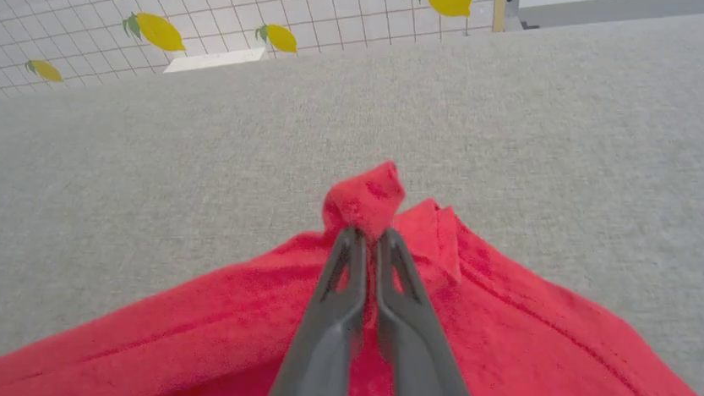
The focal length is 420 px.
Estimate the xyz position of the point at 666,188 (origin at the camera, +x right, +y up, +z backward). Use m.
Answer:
(0.135, 0.004, -0.177)

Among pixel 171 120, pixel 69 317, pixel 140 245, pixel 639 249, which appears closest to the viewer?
pixel 639 249

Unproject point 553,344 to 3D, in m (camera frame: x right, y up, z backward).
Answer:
(0.064, -0.046, -0.131)

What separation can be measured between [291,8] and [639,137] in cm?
73.8

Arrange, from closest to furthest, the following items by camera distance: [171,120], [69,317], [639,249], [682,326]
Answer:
[682,326] → [639,249] → [69,317] → [171,120]

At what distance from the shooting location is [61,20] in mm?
886

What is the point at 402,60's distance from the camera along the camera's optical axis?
0.297 m

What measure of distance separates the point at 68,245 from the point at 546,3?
3.235 feet

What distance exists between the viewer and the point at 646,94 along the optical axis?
224mm

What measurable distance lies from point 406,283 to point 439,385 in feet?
0.089

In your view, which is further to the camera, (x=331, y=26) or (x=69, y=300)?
(x=331, y=26)

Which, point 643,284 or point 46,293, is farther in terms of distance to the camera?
point 46,293

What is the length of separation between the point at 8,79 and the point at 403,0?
991 mm

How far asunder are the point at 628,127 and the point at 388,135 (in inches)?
4.77

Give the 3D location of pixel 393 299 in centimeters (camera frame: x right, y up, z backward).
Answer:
(0.8, -2.0, -8.1)

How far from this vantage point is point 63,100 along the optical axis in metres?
0.366

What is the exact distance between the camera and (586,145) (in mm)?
204

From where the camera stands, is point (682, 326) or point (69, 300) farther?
point (69, 300)

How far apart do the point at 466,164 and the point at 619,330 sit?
0.101 meters

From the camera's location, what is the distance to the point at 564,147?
0.205m

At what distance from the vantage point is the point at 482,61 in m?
0.280

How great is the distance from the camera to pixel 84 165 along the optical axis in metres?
0.275

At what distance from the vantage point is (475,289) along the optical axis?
14.9cm
